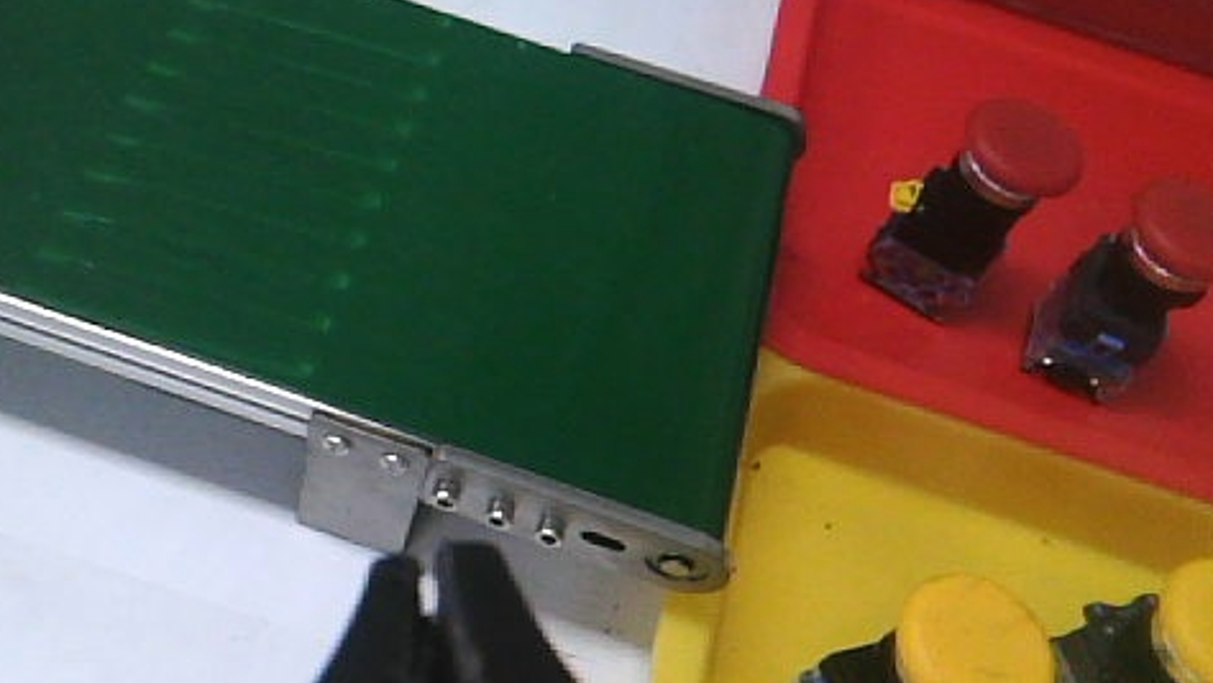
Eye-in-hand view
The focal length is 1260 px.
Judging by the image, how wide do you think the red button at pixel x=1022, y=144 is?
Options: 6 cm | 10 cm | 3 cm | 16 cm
3 cm
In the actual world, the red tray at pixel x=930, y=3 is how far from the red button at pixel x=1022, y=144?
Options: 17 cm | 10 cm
17 cm
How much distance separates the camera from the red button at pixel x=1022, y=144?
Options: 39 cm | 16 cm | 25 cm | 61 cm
39 cm
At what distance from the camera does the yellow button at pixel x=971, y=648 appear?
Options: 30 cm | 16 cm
30 cm
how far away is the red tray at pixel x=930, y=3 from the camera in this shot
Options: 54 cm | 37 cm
54 cm
